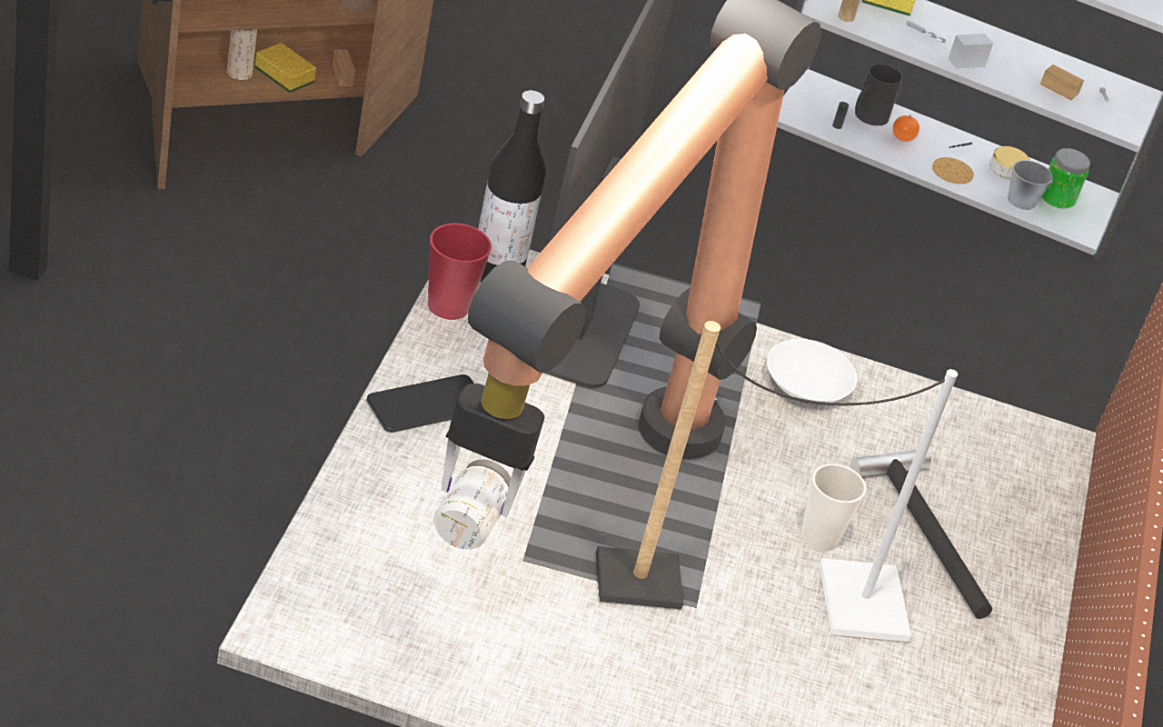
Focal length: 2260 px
Query: Distance, the jar at <472, 504> to the spot at <458, 311>? Give it in m. Tell me briefly.
Result: Roughly 0.62 m.
Query: What's the depth to the jar at <472, 504>? Give it in m. Tell me briefly.
Result: Around 2.53 m.
Query: Depth to the hammer at <927, 522>, please. Give it in m. Tell me briefly.
Result: That's 2.95 m.
